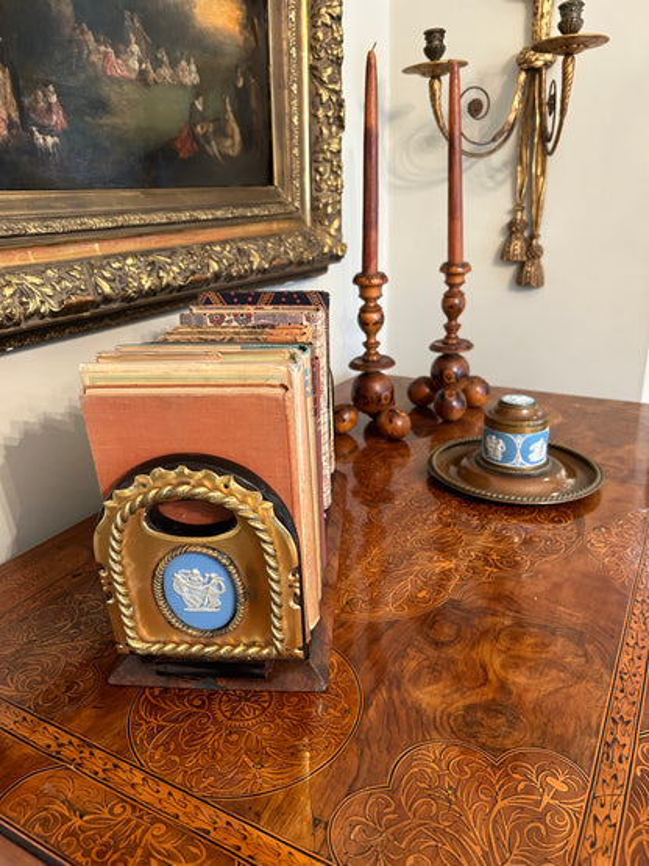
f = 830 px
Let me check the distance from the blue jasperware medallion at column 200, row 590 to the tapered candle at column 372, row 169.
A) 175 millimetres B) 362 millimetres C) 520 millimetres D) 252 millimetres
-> C) 520 millimetres
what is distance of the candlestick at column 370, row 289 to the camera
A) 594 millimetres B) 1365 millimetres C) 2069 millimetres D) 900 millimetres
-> D) 900 millimetres
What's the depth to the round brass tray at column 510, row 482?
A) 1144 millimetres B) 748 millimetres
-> B) 748 millimetres
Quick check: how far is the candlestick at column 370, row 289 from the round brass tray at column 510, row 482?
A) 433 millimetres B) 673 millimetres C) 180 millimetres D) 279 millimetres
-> D) 279 millimetres
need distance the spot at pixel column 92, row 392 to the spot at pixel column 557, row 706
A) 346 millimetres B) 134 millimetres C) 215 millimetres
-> A) 346 millimetres
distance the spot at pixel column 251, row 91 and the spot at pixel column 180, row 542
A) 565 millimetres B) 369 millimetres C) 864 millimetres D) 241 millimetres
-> A) 565 millimetres
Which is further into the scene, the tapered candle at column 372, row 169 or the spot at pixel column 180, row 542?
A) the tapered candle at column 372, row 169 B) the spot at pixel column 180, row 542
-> A) the tapered candle at column 372, row 169
